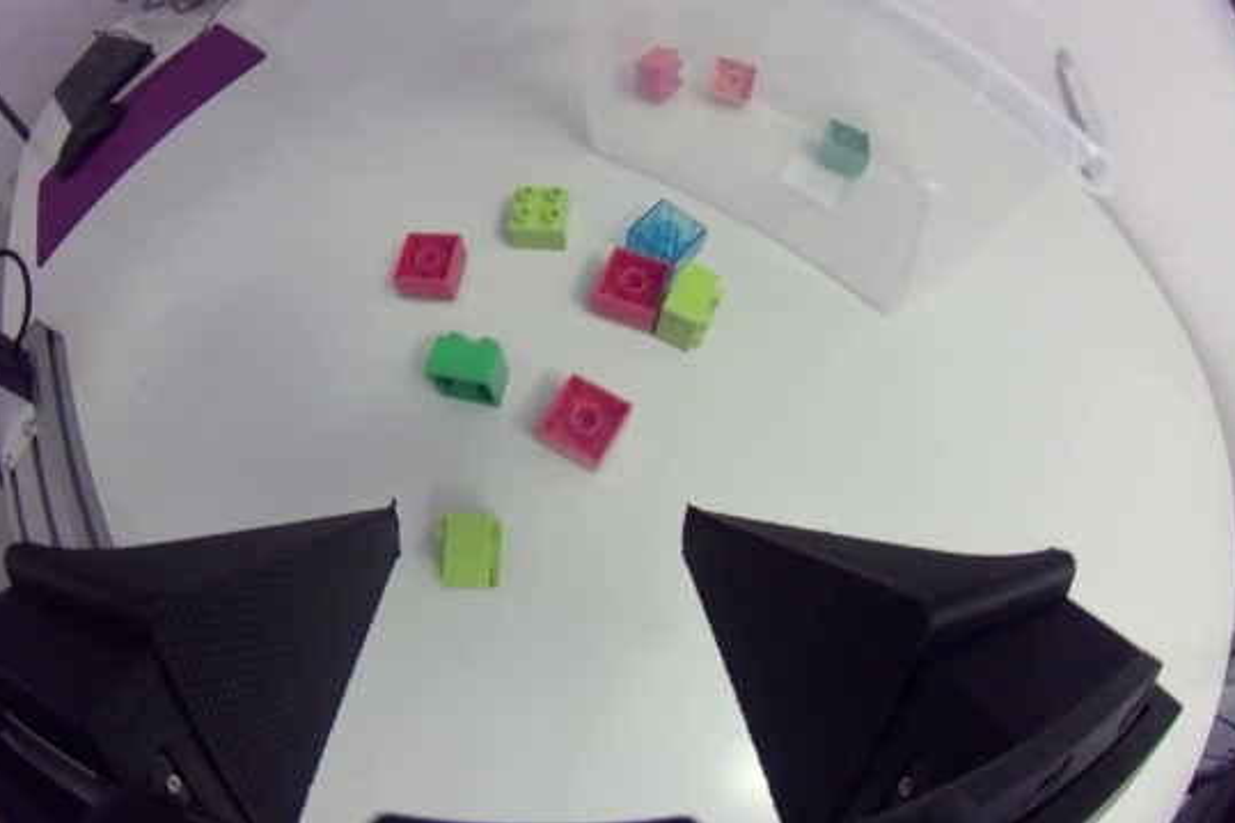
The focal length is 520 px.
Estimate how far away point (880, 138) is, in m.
0.171
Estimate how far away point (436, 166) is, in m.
0.325
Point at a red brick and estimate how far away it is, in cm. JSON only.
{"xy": [587, 418], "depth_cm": 23.7}
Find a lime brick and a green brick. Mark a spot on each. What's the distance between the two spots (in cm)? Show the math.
Lime brick: pixel (473, 551), depth ≈ 20.3 cm
Green brick: pixel (466, 363), depth ≈ 23.4 cm
Gap in the image plane ≈ 7.8 cm
Depth gap = 23.4 - 20.3 = 3.1 cm
Total distance = sqrt(gap in the image plane^2 + depth gap^2) = sqrt(7.8^2 + 3.1^2) = 8.4 cm
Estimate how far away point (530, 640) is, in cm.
21.6
